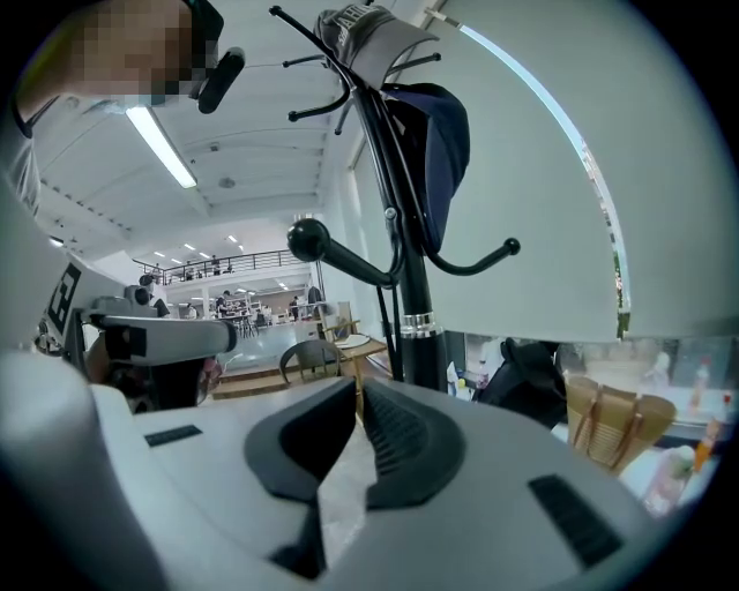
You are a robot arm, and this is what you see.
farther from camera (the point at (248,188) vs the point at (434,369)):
The point at (248,188)
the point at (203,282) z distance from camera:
3.4 metres
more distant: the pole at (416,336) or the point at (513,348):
The point at (513,348)
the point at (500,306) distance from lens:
0.6 metres
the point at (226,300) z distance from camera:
3.6 metres
